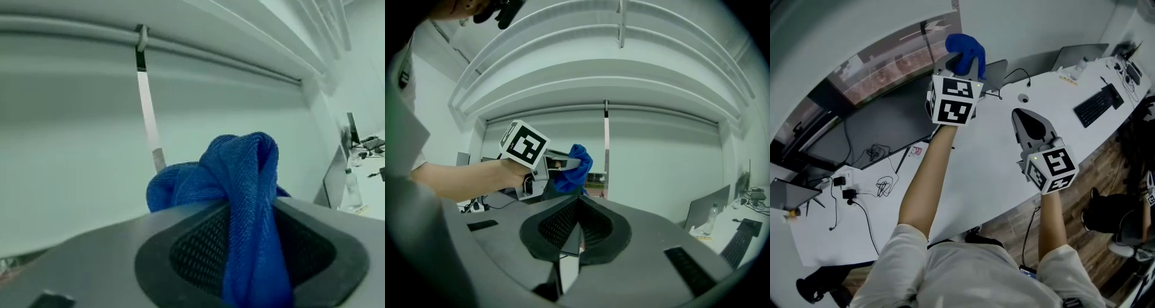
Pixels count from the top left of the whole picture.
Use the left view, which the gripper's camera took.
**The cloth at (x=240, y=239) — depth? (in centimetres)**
10.1 centimetres

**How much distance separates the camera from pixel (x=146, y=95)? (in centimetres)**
57.6 centimetres

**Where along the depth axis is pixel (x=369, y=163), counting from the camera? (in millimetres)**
922 millimetres

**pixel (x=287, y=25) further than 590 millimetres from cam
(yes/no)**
yes

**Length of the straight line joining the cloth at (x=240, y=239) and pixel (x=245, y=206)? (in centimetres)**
2.1 centimetres

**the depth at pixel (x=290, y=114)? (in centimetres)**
119.4 centimetres

